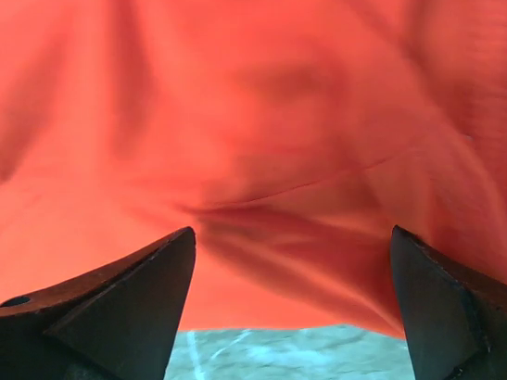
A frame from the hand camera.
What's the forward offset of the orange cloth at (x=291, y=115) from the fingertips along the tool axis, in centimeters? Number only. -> 2.9
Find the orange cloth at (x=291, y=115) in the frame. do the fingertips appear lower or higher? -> Lower.
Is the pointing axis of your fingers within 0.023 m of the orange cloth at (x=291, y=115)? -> No.
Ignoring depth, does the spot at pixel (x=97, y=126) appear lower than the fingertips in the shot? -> No.
